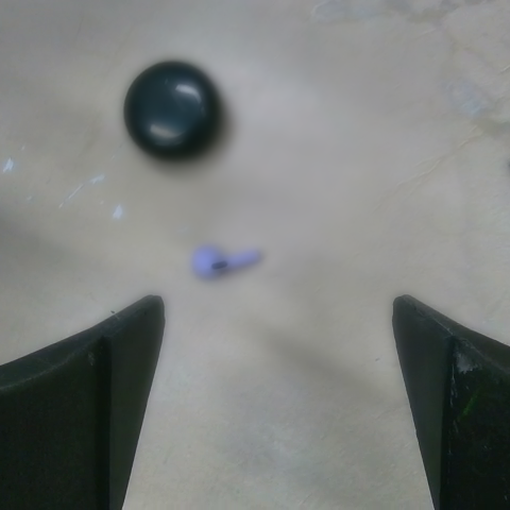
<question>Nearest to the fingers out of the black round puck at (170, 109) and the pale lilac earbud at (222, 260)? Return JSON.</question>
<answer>{"result": "pale lilac earbud"}</answer>
